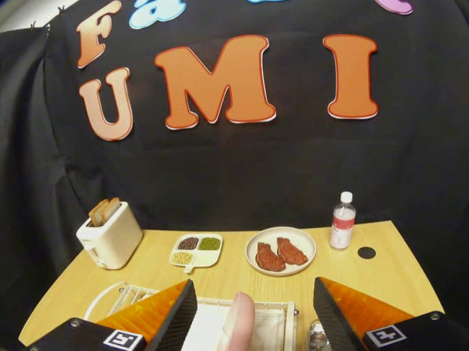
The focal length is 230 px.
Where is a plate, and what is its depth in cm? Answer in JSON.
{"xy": [268, 234], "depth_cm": 67.9}
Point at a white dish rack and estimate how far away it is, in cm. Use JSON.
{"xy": [278, 326], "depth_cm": 38.8}
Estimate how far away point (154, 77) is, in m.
0.592
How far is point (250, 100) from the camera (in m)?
0.591
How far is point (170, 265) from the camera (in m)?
0.603
